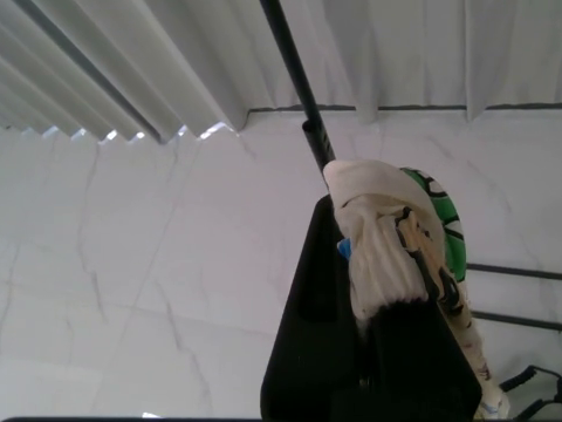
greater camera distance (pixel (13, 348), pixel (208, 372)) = pixel (13, 348)
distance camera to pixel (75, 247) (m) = 1.67
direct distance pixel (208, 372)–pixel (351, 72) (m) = 1.11
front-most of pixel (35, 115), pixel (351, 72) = pixel (351, 72)
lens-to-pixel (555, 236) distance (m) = 1.07
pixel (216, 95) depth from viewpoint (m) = 1.51
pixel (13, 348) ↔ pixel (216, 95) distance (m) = 1.24
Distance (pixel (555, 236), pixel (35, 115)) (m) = 2.31
